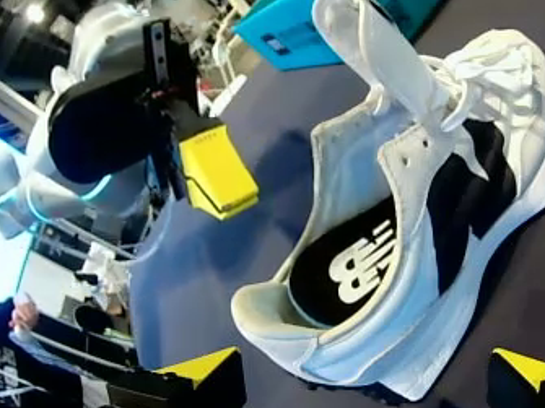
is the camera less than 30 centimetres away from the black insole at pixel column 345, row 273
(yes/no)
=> yes
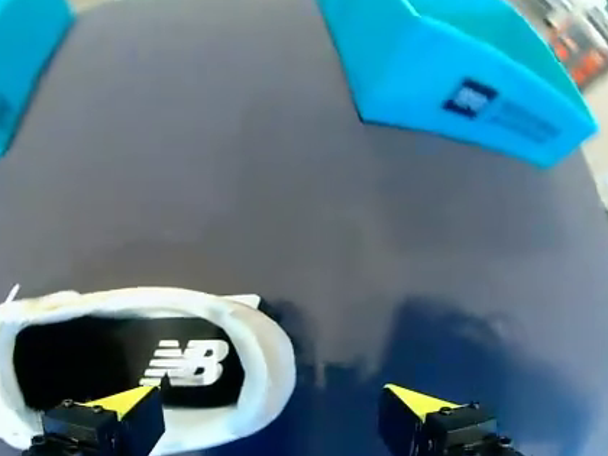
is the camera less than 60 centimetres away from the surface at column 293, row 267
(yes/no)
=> yes
